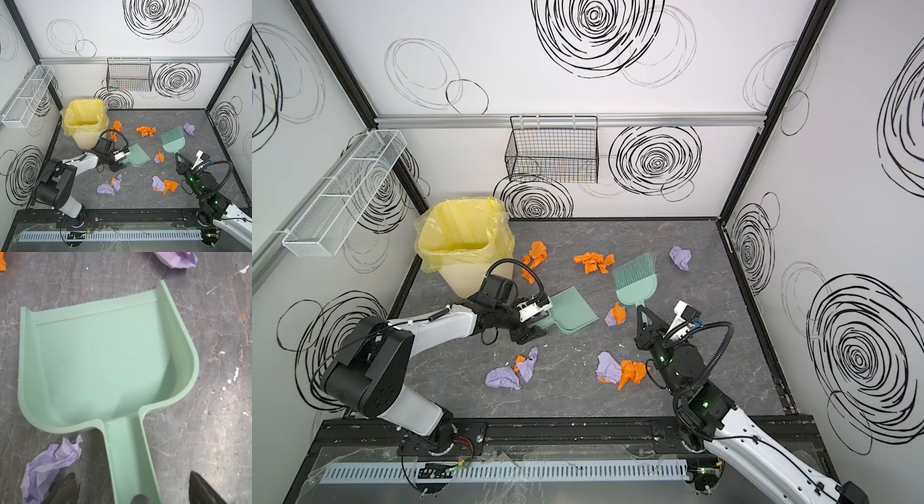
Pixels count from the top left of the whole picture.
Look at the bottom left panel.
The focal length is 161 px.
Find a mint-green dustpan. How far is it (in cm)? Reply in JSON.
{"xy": [105, 361], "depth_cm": 15.5}
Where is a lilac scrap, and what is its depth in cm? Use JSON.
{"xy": [47, 471], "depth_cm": 12.6}
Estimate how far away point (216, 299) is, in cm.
17.6
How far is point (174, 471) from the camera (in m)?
0.132
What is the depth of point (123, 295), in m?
0.176
